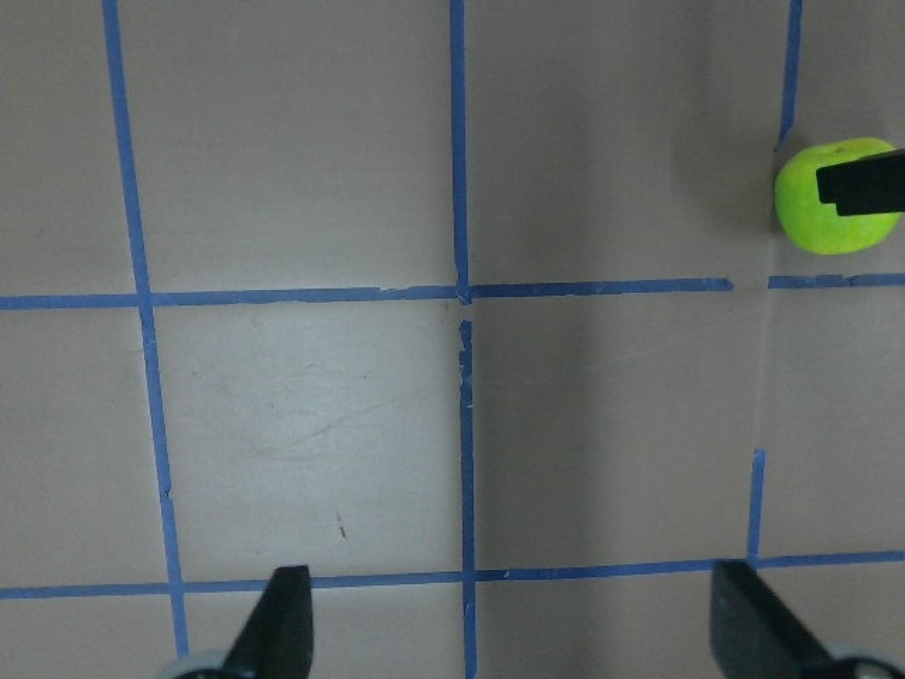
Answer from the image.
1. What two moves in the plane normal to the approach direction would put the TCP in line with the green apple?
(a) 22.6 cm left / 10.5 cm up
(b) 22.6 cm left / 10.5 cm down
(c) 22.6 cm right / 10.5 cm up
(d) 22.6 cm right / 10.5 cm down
c
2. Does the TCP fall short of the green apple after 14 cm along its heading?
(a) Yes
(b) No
a
